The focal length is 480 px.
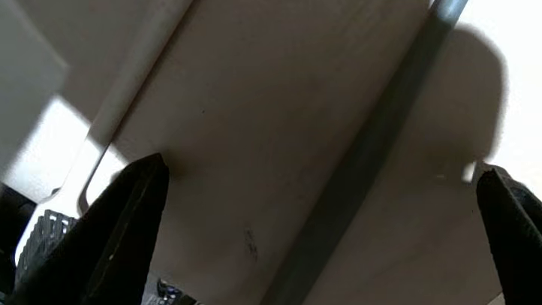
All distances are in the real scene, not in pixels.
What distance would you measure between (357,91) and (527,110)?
4.3cm

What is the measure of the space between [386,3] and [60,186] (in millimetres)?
96

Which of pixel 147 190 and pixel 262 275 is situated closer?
pixel 147 190

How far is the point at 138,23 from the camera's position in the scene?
0.381 feet

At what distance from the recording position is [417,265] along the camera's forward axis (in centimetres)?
13.6

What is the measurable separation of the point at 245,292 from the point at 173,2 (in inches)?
3.20

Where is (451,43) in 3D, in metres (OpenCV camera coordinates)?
(0.042, -0.025, 0.115)

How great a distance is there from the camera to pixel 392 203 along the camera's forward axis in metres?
0.13

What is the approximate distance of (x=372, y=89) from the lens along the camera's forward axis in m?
0.12

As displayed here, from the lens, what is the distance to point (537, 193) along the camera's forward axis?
127mm

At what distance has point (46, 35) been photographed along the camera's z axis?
11.8cm

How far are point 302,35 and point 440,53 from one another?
1.29 inches

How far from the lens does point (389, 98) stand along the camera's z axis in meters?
0.12

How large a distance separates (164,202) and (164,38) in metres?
0.04

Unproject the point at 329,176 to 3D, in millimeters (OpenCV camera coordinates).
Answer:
(15, 6, 128)

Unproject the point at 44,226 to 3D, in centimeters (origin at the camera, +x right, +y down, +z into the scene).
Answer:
(-6.2, 2.0, 13.4)

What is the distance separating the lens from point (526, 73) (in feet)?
0.39

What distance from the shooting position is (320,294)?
0.459 ft

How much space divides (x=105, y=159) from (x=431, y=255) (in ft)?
0.30

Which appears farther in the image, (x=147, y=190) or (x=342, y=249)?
(x=342, y=249)
